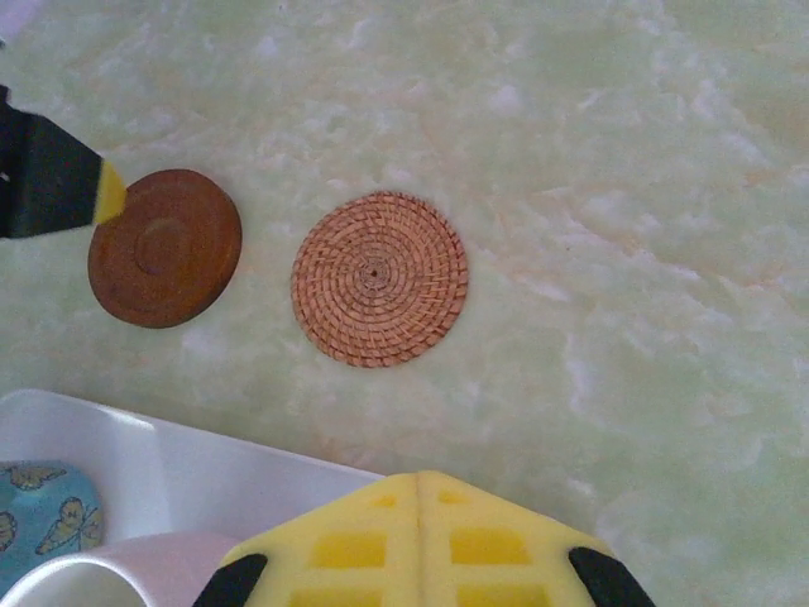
(1) The woven coaster seen at x=381, y=275: how wide in cm?
Solution: about 10.7 centimetres
(2) Of the two, the woven coaster seen at x=381, y=275 and the white cup seen at x=164, y=569, which one is farther back?
Solution: the woven coaster
